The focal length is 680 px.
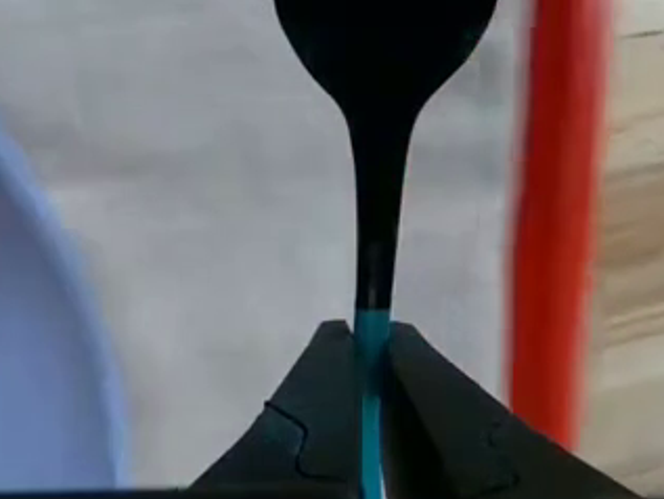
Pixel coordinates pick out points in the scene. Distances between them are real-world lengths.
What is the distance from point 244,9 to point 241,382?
0.089 metres

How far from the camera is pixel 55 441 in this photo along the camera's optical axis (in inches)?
6.06

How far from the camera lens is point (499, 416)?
75 mm

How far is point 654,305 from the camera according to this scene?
21.8 centimetres

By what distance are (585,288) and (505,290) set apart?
2.1 centimetres

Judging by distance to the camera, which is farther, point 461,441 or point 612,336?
point 612,336

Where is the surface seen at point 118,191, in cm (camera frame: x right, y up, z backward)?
(-4.5, 1.2, -14.0)

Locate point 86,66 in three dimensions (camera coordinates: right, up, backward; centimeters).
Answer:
(-4.8, 3.6, -13.0)

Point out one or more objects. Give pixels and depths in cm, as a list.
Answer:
- fork [373, 9]: 8.5 cm

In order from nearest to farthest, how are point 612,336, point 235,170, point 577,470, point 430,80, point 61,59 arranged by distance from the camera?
point 577,470
point 430,80
point 61,59
point 235,170
point 612,336

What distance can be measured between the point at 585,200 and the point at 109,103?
0.114 m

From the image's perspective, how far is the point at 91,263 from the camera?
0.470 feet

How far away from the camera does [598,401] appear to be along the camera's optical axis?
0.228m

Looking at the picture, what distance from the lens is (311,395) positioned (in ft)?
0.260

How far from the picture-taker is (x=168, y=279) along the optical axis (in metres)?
0.152

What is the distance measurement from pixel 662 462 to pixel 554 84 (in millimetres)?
166

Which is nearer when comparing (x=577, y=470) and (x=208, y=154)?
(x=577, y=470)

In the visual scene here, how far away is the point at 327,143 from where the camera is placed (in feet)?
0.500
